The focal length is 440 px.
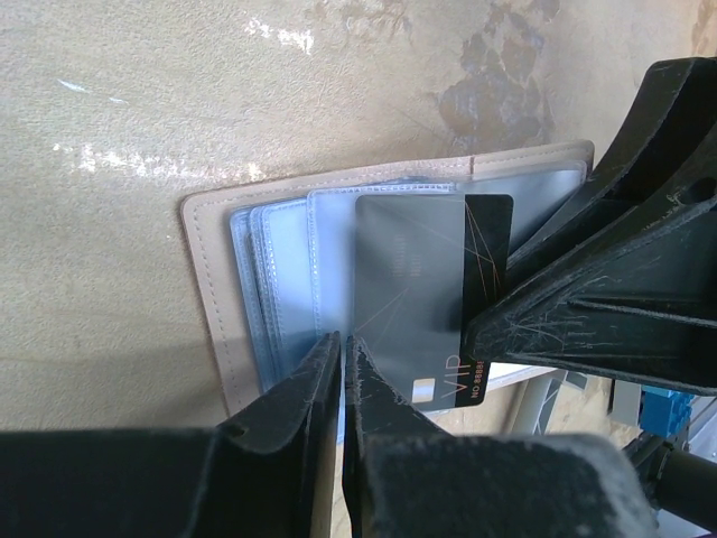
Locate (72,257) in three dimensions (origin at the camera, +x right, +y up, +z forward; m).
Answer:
(-0.075, 0.004, 0.110)

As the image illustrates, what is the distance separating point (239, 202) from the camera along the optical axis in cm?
13.6

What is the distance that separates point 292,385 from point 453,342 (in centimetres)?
7.5

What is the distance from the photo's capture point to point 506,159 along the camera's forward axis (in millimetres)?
158

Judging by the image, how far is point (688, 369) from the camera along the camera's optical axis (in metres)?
0.143

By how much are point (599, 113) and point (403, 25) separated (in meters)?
0.178

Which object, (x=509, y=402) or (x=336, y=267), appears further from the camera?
(x=509, y=402)

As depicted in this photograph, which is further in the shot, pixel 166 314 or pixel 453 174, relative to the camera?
pixel 453 174

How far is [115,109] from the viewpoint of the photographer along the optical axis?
0.367 ft

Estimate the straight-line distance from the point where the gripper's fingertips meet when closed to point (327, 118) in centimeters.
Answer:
7.9

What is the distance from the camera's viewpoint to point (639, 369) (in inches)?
5.67

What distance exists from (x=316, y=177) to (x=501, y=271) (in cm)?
7.2

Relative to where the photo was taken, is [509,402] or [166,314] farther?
[509,402]

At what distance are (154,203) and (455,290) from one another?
0.318ft

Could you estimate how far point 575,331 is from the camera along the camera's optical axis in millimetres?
144

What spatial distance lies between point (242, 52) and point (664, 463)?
20.57 inches

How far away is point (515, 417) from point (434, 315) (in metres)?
0.140

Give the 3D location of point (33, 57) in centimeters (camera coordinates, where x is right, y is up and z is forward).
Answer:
(-7.7, 5.0, 10.1)

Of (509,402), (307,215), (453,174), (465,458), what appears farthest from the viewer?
(509,402)

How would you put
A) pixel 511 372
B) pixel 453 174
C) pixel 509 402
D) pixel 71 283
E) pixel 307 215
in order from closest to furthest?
pixel 71 283 < pixel 307 215 < pixel 453 174 < pixel 511 372 < pixel 509 402

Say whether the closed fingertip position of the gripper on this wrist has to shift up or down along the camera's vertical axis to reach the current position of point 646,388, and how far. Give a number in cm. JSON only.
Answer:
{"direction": "down", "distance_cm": 6.8}

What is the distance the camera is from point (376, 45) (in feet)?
0.529

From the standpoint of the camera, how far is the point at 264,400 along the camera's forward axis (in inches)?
3.49

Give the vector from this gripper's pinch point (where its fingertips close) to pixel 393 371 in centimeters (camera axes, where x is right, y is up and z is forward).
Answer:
(1.8, -1.0, 0.6)

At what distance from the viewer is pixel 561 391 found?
30.5cm

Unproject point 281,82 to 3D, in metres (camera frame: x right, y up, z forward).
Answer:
(-0.027, 0.061, 0.140)

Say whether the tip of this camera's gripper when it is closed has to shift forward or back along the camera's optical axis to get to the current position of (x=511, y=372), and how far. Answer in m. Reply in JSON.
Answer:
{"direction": "forward", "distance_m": 0.059}
